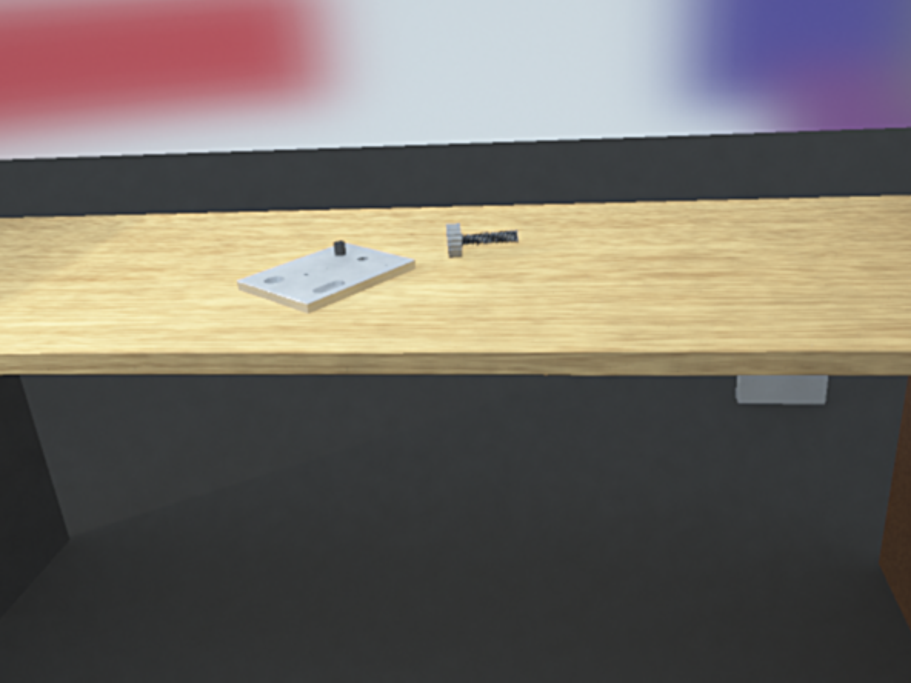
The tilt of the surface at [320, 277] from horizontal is 2 deg.
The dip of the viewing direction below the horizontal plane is 25 deg.
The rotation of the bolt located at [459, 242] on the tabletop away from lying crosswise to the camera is 2 deg.
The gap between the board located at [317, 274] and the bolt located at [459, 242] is 4.8 cm.
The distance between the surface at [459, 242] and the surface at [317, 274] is 19.8 cm.
